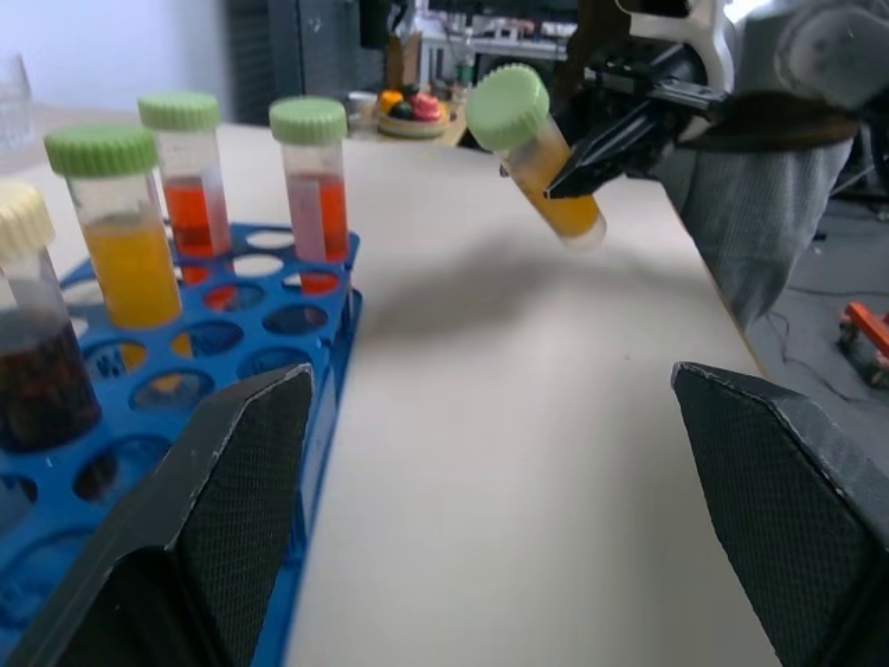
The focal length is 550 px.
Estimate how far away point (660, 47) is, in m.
0.298
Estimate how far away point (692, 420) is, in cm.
9.4
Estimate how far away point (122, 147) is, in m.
0.191
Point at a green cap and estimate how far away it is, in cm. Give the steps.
Pixel: (507, 107)
Edges: (473, 132), (542, 83)
Size in the image = √((542 - 473)² + (132 - 83)²) = 85 px
Real size ≈ 4.0 cm
Depth = focal length × real size / size in the image = 550 × 4.0 / 85 = 25.9 cm
